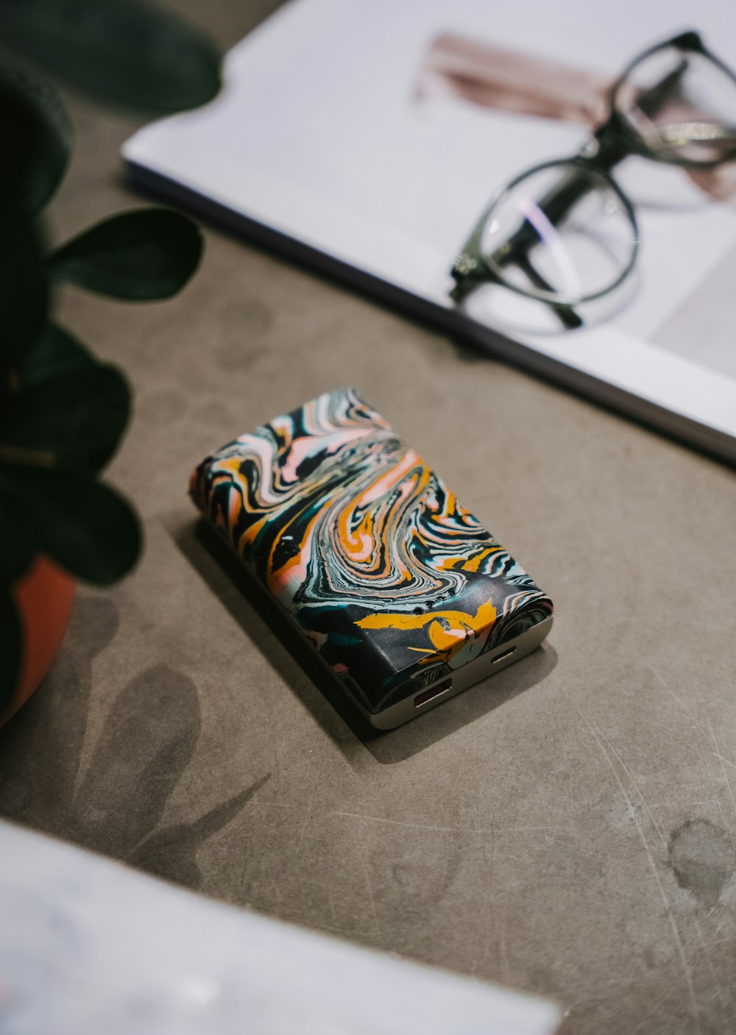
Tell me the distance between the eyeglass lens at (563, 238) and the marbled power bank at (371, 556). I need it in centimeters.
Straight line: 15.3 cm.
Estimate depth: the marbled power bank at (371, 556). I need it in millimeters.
That's 348 mm.
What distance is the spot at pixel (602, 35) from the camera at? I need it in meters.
About 0.503 m from the camera.
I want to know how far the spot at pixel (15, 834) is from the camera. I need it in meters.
Its depth is about 0.335 m.
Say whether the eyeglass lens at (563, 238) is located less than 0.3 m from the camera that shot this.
No
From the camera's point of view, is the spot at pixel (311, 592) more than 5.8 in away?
Yes
